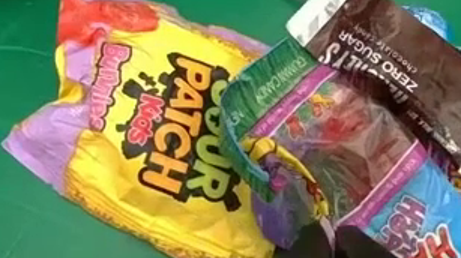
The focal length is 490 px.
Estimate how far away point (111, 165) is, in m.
0.116
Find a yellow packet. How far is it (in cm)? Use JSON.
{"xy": [117, 143], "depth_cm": 11.5}
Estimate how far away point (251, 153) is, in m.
0.114
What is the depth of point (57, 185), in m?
0.124
